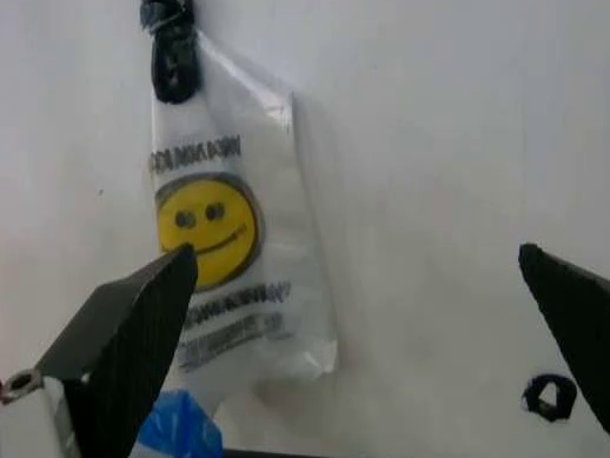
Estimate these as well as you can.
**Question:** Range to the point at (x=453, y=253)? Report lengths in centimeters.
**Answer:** 46 cm

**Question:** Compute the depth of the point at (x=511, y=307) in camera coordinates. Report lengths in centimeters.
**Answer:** 45 cm

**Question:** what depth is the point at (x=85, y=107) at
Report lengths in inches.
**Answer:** 24 in

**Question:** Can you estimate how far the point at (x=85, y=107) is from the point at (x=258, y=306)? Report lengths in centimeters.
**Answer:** 36 cm

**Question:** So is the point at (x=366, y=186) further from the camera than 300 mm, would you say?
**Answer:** Yes

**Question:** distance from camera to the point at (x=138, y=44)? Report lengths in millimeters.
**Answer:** 537 mm

